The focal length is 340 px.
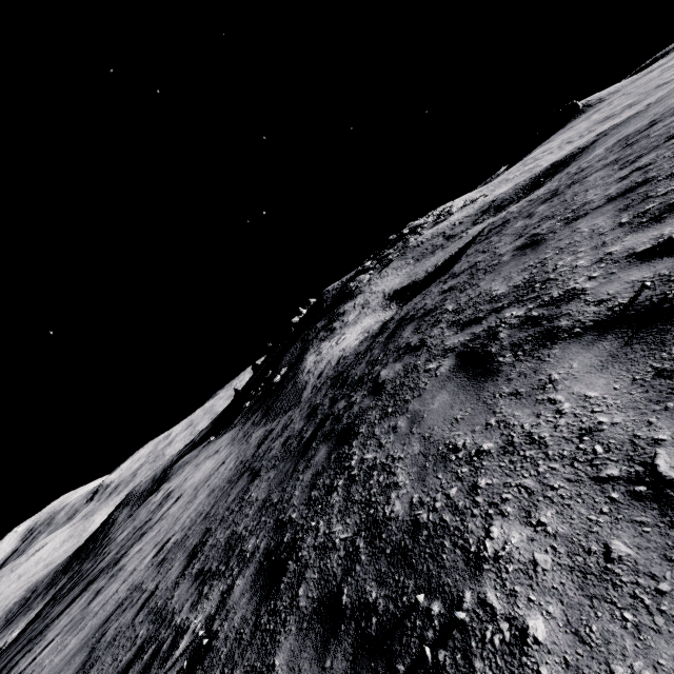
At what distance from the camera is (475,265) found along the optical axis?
8828mm

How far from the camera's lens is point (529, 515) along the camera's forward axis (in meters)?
1.78

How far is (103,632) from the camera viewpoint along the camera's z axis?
656 centimetres

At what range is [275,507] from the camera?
17.1 feet

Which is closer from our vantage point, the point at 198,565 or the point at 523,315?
the point at 523,315

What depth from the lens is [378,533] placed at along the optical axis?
263cm

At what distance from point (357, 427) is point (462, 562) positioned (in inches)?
134

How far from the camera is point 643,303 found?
2605 mm

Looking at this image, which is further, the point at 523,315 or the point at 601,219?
the point at 601,219

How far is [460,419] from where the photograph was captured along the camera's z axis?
10.0ft

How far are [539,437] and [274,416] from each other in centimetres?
1469

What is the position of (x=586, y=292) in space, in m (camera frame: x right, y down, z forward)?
(2.52, -0.45, 3.41)

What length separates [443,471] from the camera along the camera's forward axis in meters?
2.62

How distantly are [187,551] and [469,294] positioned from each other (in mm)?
8014

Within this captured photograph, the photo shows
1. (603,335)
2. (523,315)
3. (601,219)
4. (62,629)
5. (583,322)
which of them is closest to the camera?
(603,335)

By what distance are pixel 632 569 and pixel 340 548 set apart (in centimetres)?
214

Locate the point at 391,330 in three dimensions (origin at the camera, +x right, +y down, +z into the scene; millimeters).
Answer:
(1677, -212, 10422)

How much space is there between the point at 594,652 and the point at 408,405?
311 cm

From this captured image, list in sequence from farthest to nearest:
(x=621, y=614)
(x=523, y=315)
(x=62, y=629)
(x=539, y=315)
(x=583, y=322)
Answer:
(x=62, y=629) → (x=523, y=315) → (x=539, y=315) → (x=583, y=322) → (x=621, y=614)

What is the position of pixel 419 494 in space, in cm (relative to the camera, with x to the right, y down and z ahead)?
(64, 122, 262)

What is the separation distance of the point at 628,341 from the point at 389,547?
7.31ft

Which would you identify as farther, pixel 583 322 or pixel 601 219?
pixel 601 219

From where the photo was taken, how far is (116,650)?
17.1ft
